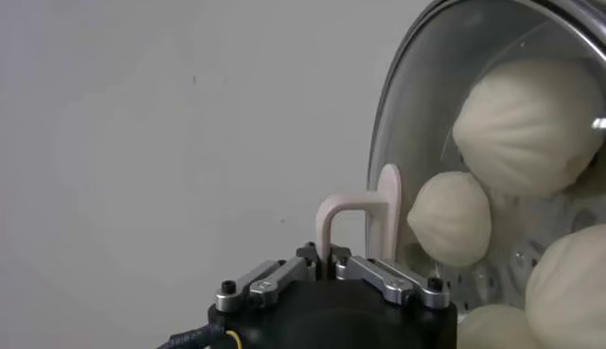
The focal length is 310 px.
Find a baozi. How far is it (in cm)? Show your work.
Pixel: (449, 214)
Edges: (430, 180), (476, 260)
Apparent size = √((476 − 430)² + (260 − 180)²) = 92 px
Actual size ≈ 7.2 cm
Distance from the camera = focal length × actual size ÷ apparent size = 310 × 7.2 ÷ 92 = 24.3 cm
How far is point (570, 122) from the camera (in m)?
0.15
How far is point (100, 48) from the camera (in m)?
0.48
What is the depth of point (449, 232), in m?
0.24
